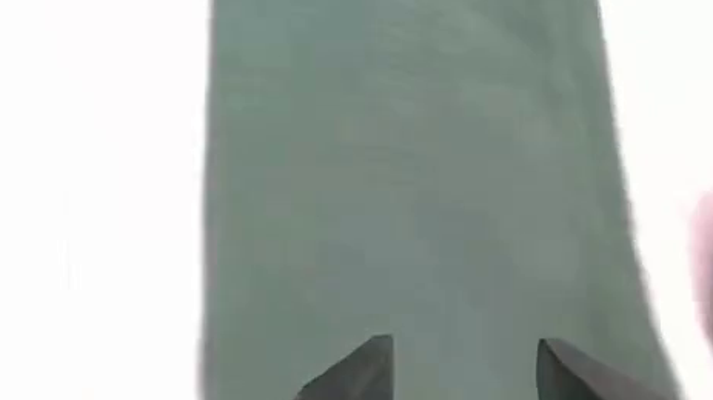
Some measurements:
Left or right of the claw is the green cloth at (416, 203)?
left
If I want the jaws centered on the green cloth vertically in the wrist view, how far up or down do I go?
0.7 centimeters up
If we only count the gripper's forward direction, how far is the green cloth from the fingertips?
around 12.1 centimeters
